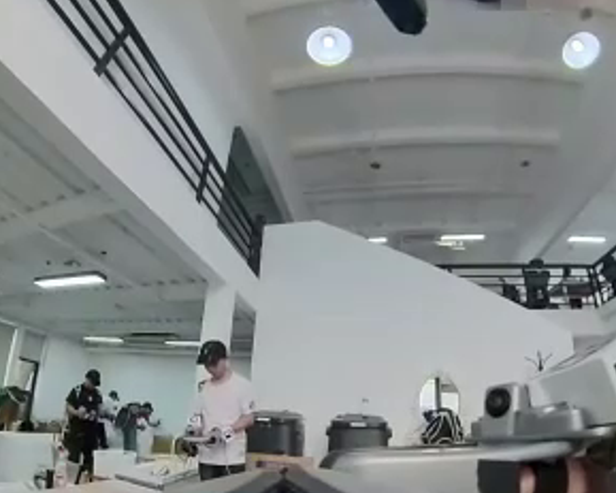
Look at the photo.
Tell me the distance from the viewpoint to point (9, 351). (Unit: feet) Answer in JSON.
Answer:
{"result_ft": 13.3}
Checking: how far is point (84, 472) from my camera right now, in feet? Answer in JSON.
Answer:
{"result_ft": 6.1}
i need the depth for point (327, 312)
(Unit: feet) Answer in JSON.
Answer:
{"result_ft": 12.5}
